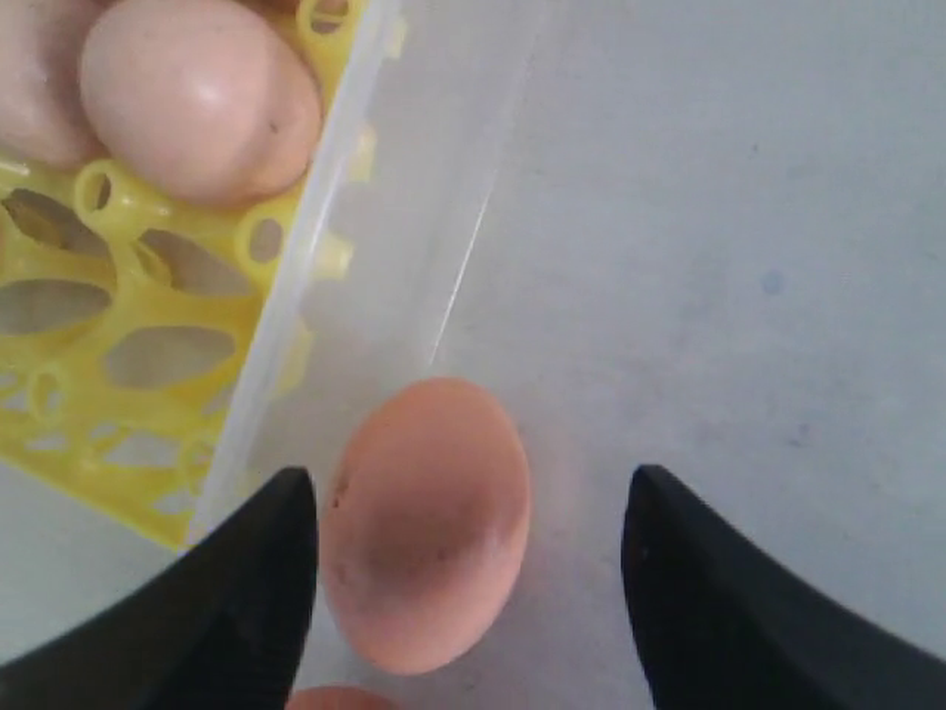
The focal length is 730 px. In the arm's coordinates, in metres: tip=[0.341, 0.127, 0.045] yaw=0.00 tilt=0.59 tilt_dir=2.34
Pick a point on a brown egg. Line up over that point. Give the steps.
Brown egg: pixel (45, 126)
Spot straight below the gripper: (493, 505)
Gap right in the image ~ -0.099 m
Gap up in the image ~ 0.075 m
Image right, in the arm's axes = (cos(yaw), sin(yaw)) = (cos(0.00), sin(0.00)) = (1.000, 0.000)
Image up, in the arm's axes = (-sin(yaw), cos(yaw)) = (0.000, 1.000)
Move = gap right * image right + gap up * image up = -0.099 * (1.000, 0.000) + 0.075 * (0.000, 1.000) = (-0.099, 0.075) m
Goal = tip + move = (0.341, 0.127) + (-0.099, 0.075) = (0.242, 0.202) m
Length of the move = sqrt((-0.099)**2 + 0.075**2) = 0.124 m
Lined up already (within 0.02 m)? 0.124 >= 0.02, so no
